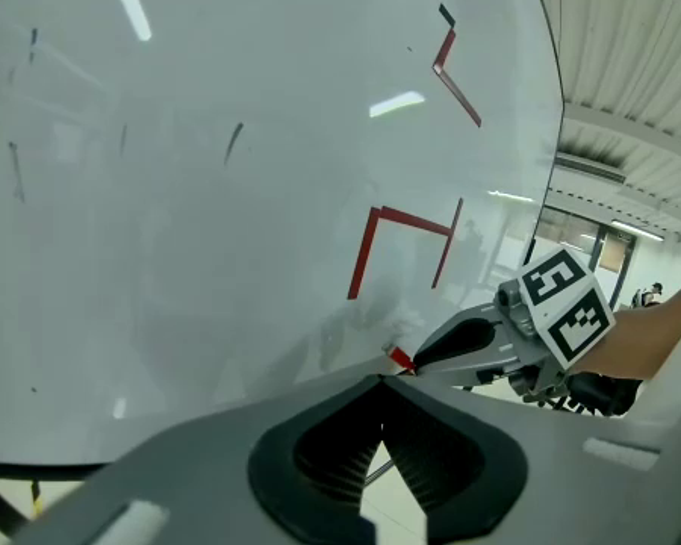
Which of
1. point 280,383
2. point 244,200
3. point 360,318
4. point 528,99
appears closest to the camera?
point 244,200

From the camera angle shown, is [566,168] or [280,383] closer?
[280,383]

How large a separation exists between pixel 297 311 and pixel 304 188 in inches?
3.43

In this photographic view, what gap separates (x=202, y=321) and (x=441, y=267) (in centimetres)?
26.5

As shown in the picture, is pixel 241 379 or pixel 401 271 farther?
pixel 401 271

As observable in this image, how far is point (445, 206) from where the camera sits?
0.777 feet

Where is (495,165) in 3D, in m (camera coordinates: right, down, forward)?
(0.234, -0.168, 0.281)

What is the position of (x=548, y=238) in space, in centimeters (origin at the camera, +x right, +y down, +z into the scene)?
(440.2, -73.7, 362.6)

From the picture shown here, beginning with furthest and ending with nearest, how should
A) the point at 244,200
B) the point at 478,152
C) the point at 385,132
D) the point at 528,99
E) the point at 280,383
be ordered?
the point at 528,99 > the point at 478,152 > the point at 280,383 > the point at 385,132 > the point at 244,200

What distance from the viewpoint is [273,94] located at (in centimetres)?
10.6

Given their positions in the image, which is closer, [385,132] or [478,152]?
[385,132]

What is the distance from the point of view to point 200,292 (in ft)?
0.411

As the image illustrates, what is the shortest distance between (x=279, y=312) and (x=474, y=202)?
285 millimetres

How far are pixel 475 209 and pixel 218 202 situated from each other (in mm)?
315

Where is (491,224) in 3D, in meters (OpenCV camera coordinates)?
(0.263, -0.086, 0.343)

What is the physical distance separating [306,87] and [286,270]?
114 mm

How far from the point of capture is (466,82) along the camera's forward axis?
0.179 meters

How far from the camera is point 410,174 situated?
18.7cm

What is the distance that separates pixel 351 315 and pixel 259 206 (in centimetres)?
12.5

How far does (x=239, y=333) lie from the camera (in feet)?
0.488

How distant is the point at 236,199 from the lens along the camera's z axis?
11.9 centimetres

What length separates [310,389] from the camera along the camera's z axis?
0.211 m

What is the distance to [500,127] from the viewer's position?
0.251m
